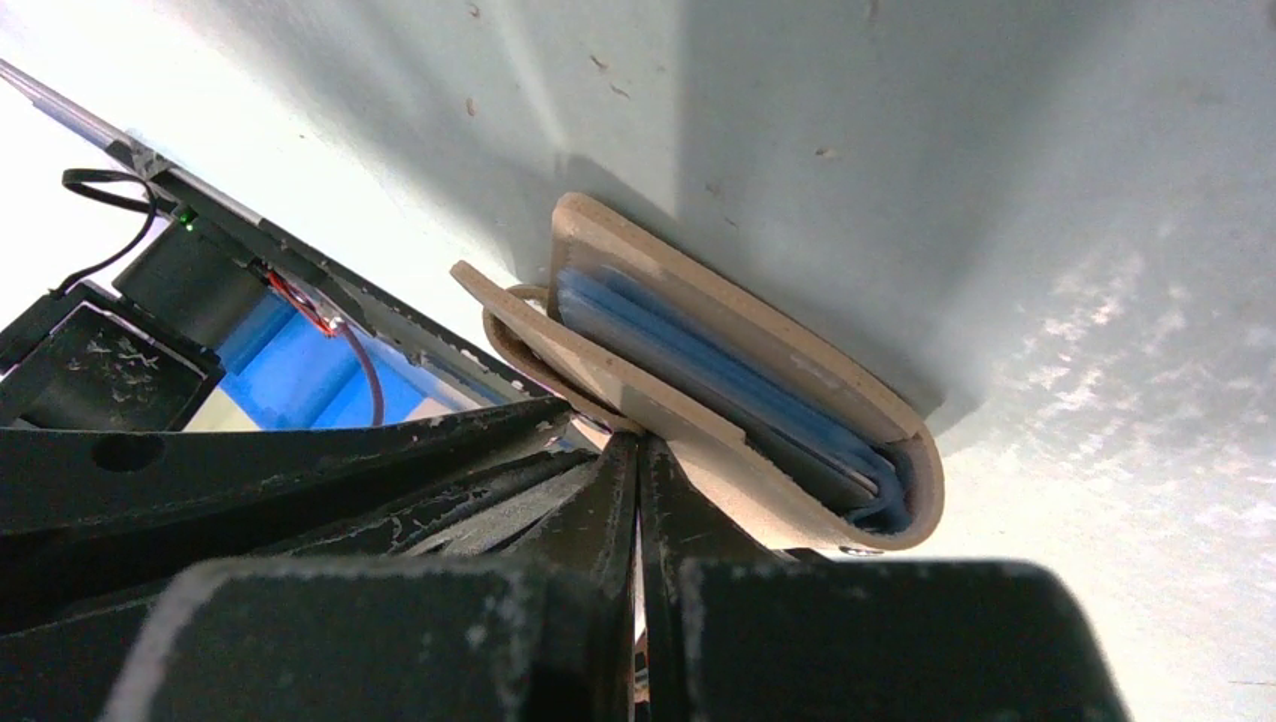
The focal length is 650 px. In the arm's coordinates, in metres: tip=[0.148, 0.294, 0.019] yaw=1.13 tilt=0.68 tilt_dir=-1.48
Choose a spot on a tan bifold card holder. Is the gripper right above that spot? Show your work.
Tan bifold card holder: at (613, 391)
Where the gripper would land: (671, 395)
Gap right in the image ≈ -0.004 m
Gap up in the image ≈ 0.034 m
Image right, in the arm's axes = (cos(yaw), sin(yaw)) = (cos(1.13), sin(1.13)) = (0.427, 0.904)
Image up, in the arm's axes = (-sin(yaw), cos(yaw)) = (-0.904, 0.427)
Move = gap right · image right + gap up · image up = -0.004 · (0.427, 0.904) + 0.034 · (-0.904, 0.427) = (-0.032, 0.011) m
Goal = tip + move = (0.148, 0.294) + (-0.032, 0.011) = (0.116, 0.305) m
Distance to move = √((-0.032)² + 0.011²) = 0.034 m
Lined up (within 0.02 m)? 0.034 ≥ 0.02, so no
